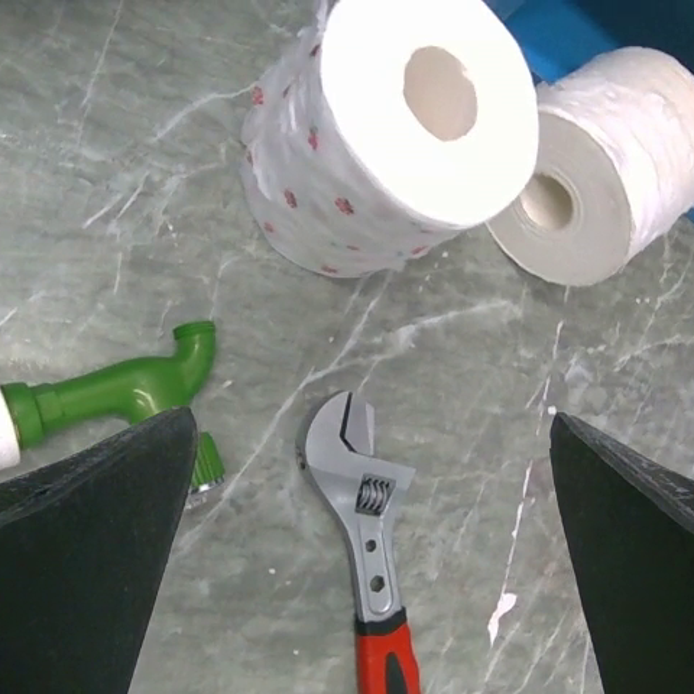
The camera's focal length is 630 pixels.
(1) From the camera's view, which side of the roll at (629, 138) should I push, right or left, to slide it away from the orange handle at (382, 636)?
Solution: left
(2) With the camera turning leftward, would whatever is at the centre of the current view leave the shot earlier or later than the green fitting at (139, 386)?
Solution: earlier
(3) On which side should I place a label so it sits over the roll, right or left?
Solution: right
(4) Does nudging the green fitting toward the right edge of the picture mean closing in on the orange handle sideways?
Solution: yes
(5) With pixel rows counted downward from the top edge, which has the smaller row number, the roll or the orange handle?
Solution: the roll
